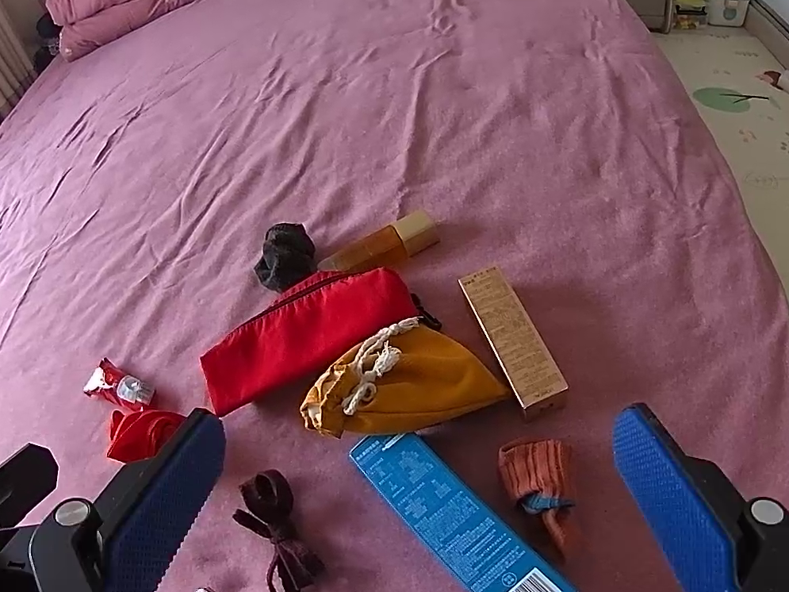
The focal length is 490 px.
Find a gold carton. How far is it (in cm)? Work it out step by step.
Location: (510, 347)
Edge pixels: (491, 351), (535, 326)
Size in pixels = sqrt((535 - 491)**2 + (351 - 326)**2) = 51 px
Actual size ~ 3.8 cm
Depth = focal length * actual size / size in pixels = 490 * 3.8 / 51 = 36.5 cm
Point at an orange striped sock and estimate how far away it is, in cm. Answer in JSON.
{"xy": [538, 477], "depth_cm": 29.3}
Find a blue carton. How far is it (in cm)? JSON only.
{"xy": [460, 535], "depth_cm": 27.2}
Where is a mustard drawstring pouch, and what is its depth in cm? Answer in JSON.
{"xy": [413, 383], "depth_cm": 34.2}
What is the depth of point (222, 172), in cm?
62.8
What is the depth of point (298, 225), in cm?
47.9
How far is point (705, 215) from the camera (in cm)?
43.6
